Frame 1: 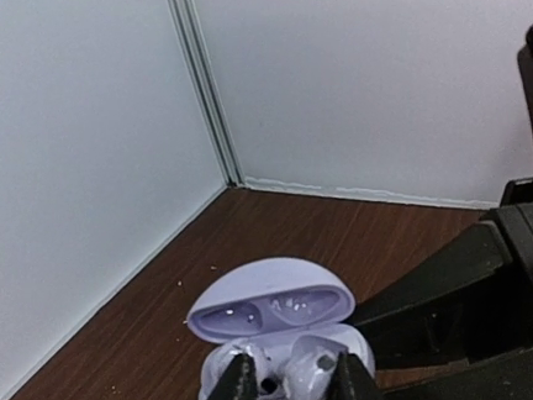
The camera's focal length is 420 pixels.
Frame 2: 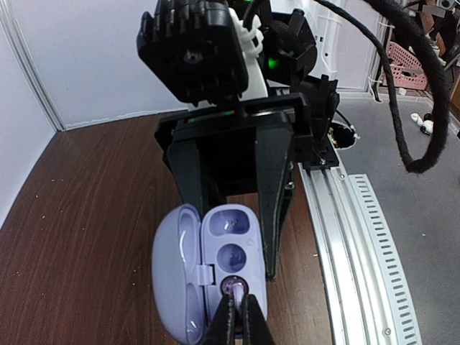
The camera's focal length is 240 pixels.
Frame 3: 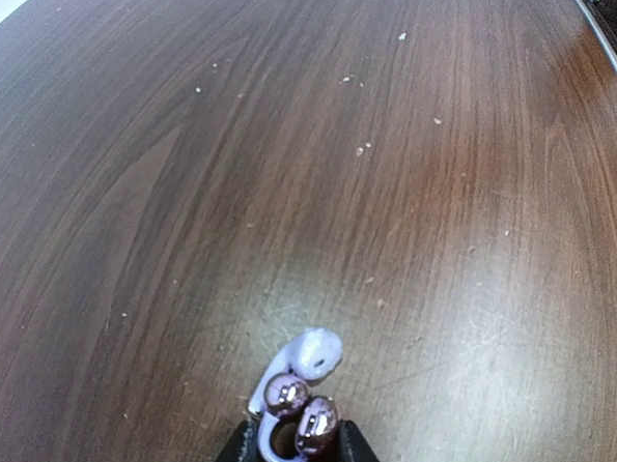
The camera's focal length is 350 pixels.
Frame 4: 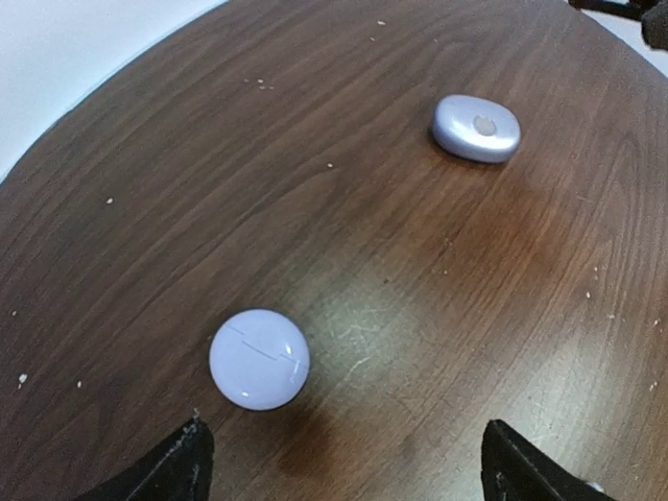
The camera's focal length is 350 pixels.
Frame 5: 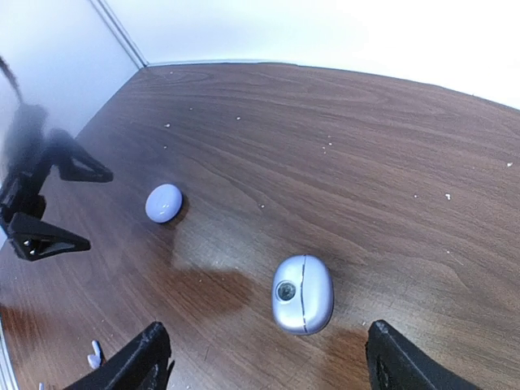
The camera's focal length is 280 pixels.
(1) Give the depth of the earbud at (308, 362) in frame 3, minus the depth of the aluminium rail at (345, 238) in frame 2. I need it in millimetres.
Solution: -246 mm.
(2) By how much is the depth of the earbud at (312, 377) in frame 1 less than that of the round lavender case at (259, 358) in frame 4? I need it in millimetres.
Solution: 69 mm.
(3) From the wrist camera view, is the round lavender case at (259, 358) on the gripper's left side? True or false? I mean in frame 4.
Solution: True.
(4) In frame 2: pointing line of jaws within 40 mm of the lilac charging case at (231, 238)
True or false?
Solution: True.
